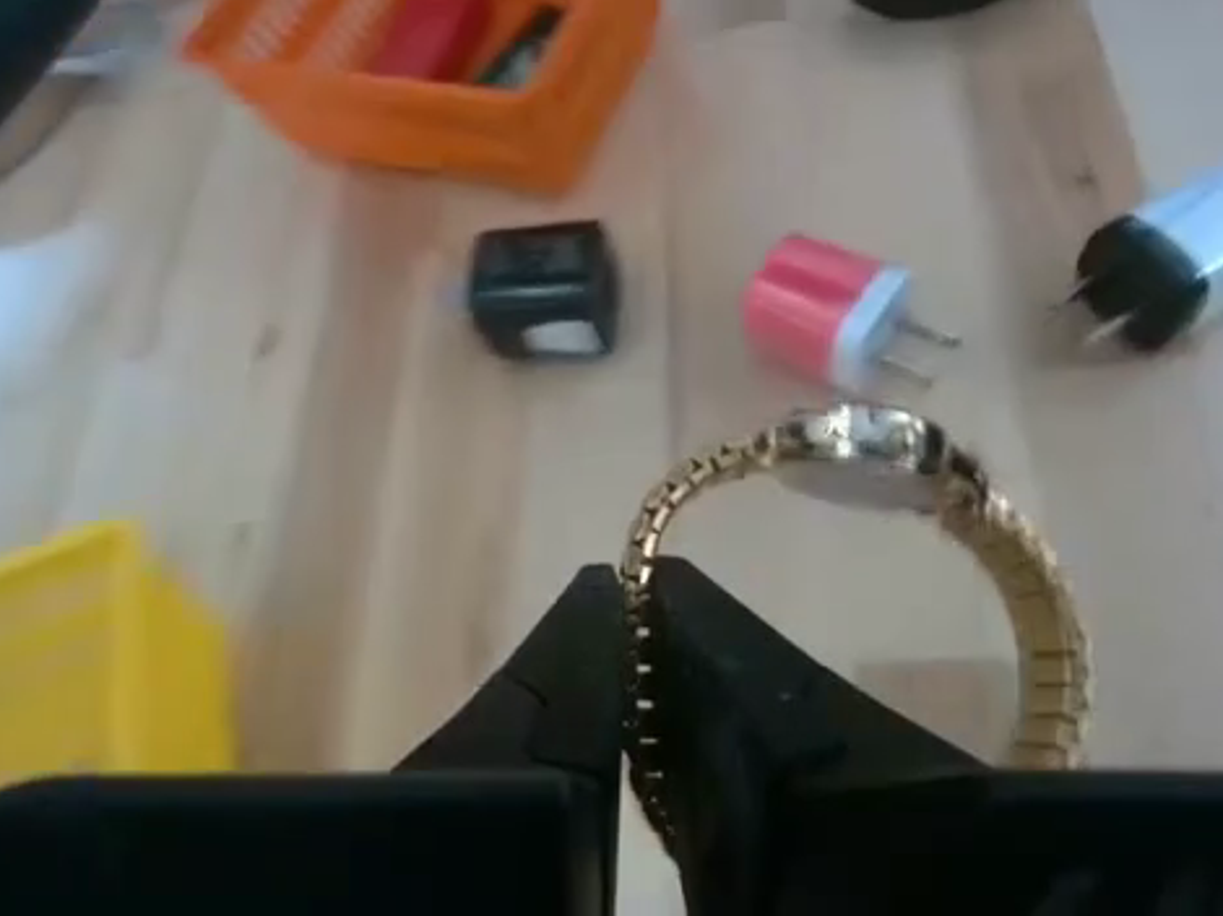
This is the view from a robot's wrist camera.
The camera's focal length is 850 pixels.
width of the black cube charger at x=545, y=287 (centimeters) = 4.3
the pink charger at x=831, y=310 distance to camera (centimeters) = 21.0
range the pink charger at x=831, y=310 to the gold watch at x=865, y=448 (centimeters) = 11.7
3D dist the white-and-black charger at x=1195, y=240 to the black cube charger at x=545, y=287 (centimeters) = 15.6
